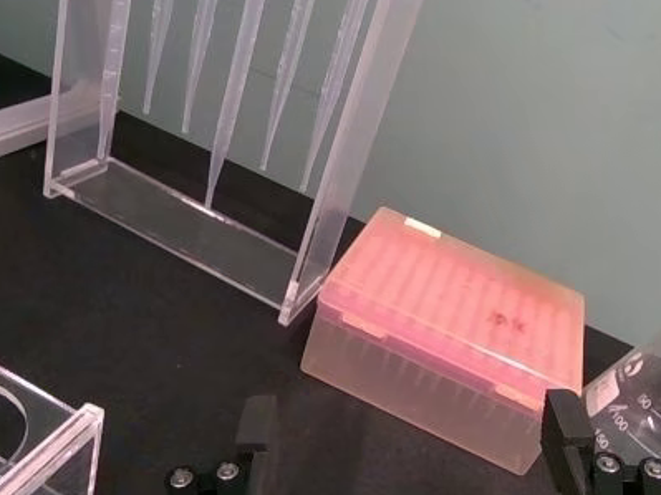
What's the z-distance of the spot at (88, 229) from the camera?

0.346 meters

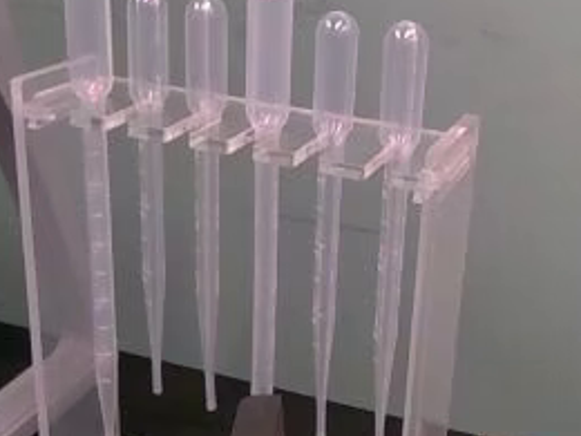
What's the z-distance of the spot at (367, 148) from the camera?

0.279 meters

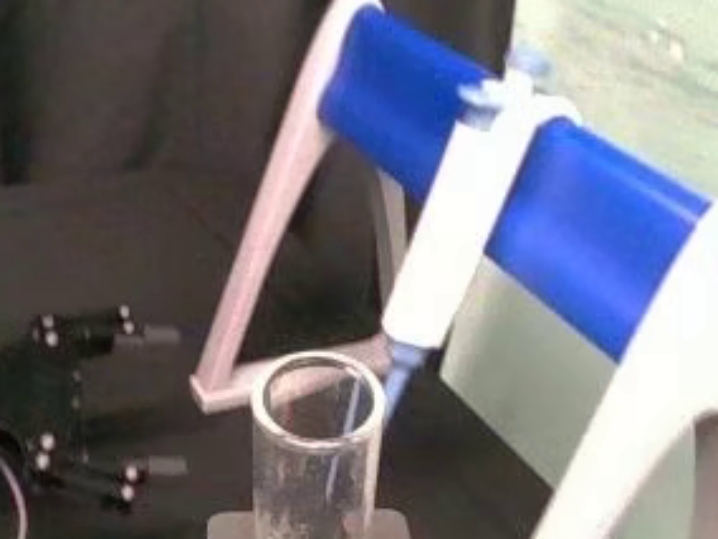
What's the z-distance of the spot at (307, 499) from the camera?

0.133 meters

